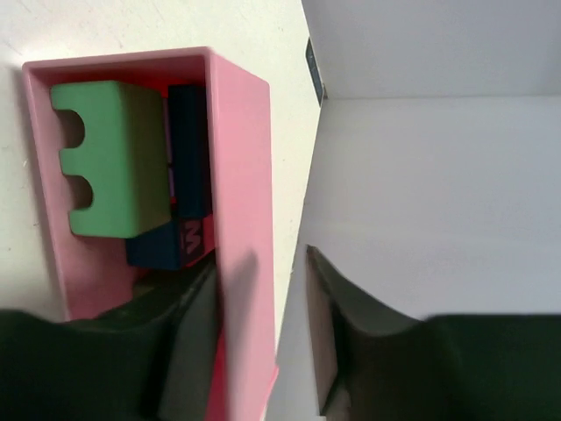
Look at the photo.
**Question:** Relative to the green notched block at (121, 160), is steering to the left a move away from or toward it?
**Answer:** Toward

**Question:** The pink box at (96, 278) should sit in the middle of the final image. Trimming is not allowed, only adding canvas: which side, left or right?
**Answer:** Left

